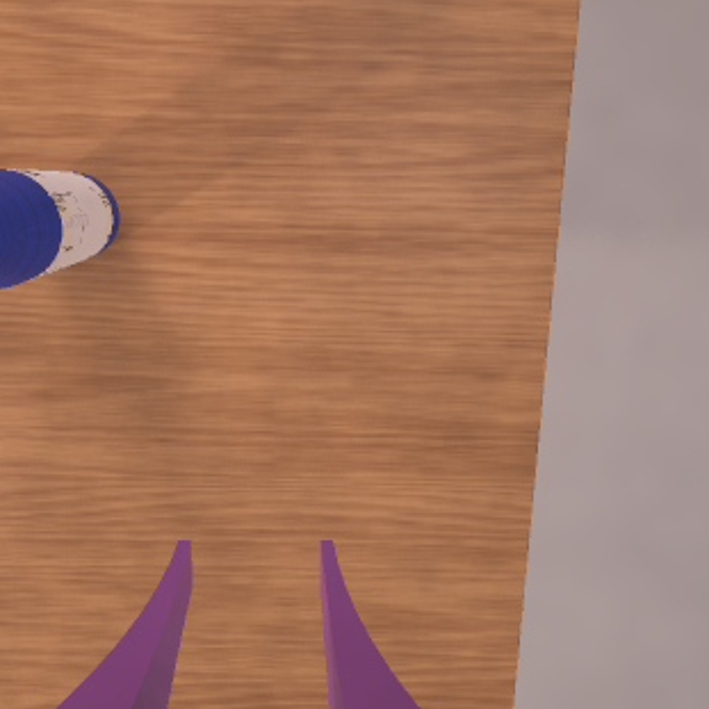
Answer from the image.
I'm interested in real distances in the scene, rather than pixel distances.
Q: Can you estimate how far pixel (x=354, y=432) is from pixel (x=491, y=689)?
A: 20.8 centimeters
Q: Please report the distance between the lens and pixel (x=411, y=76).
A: 34.5 centimeters
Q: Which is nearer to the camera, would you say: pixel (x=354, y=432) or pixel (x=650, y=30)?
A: Pixel (x=354, y=432)
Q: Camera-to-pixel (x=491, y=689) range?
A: 45.7 centimeters
